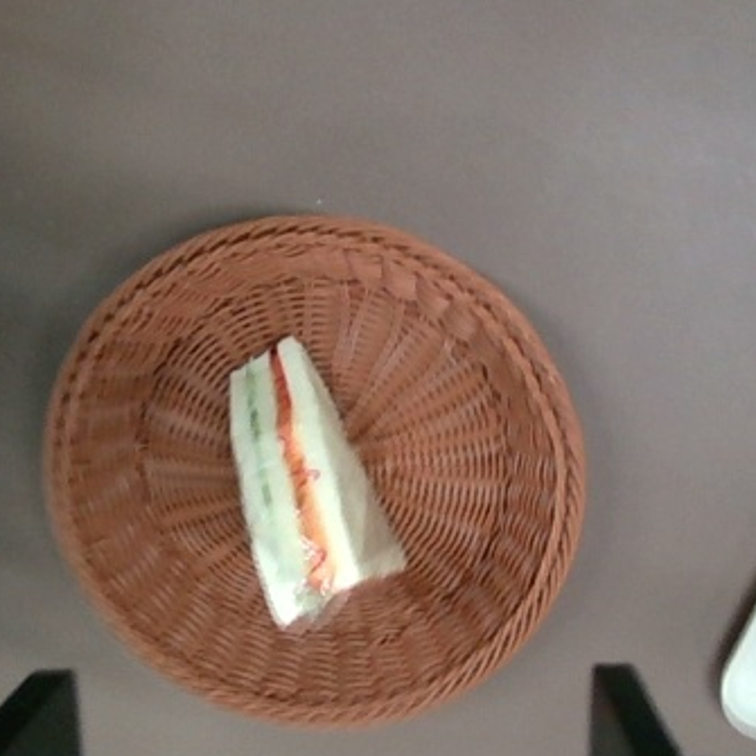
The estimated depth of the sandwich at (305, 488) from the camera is 44 cm.
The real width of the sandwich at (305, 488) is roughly 6 cm.
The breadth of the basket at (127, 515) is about 29 cm.
